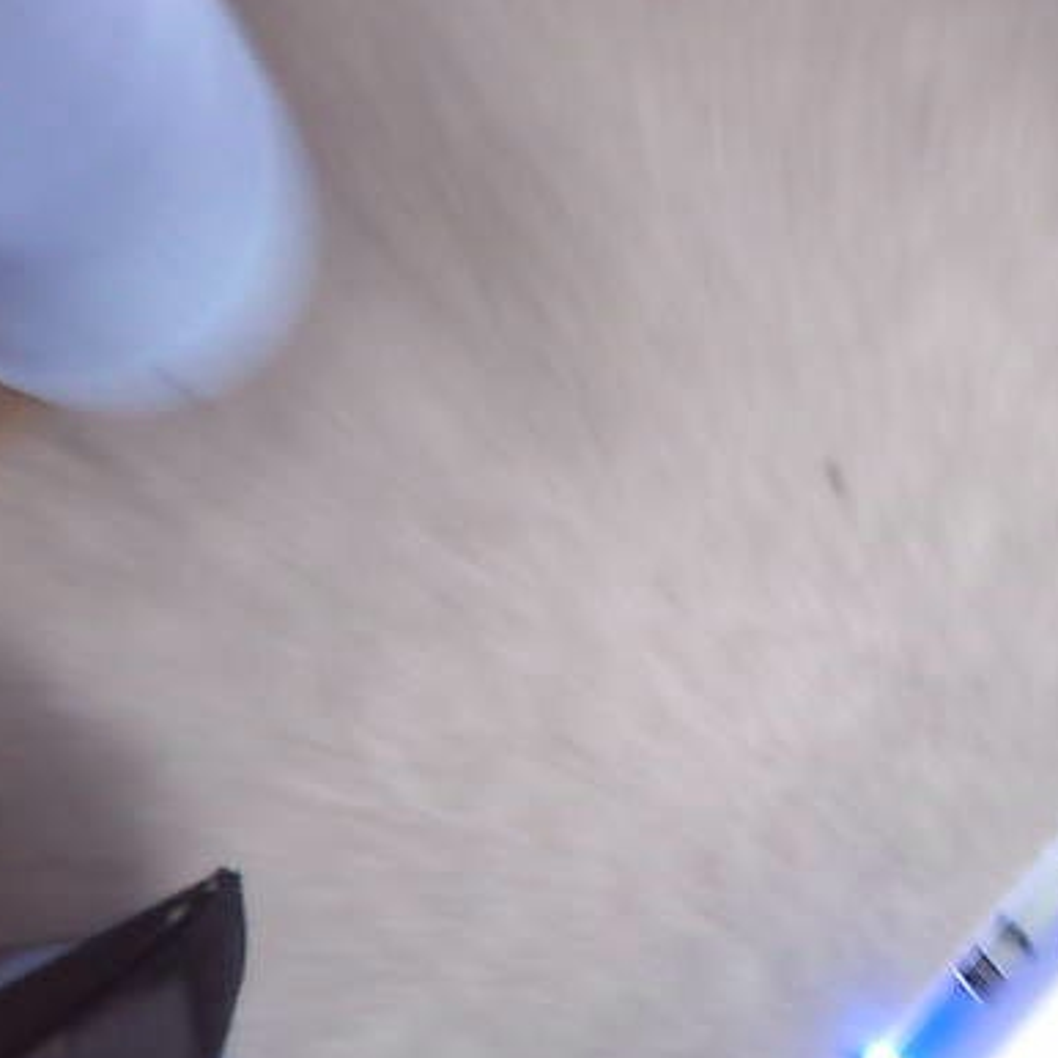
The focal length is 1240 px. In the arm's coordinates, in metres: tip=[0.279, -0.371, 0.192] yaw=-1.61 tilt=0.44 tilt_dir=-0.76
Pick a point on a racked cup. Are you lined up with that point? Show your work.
Racked cup: pixel (37, 185)
Going straight down, the gripper lands at: (440, 736)
Error right in the picture ≈ -0.063 m
Error up in the picture ≈ 0.082 m
Picture right, in the arm's axes = (cos(yaw), sin(yaw)) = (cos(-1.61), sin(-1.61)) = (-0.039, -0.999)
Picture up, in the arm's axes = (-sin(yaw), cos(yaw)) = (0.999, -0.039)
Move = error right × picture right + error up × picture up = -0.063 × (-0.039, -0.999) + 0.082 × (0.999, -0.039) = (0.084, 0.060) m
Target = tip + move = (0.279, -0.371) + (0.084, 0.060) = (0.363, -0.311) m
Distance to move = √(0.084² + 0.060²) = 0.103 m
Lined up (within 0.02 m)? 0.103 ≥ 0.02, so no
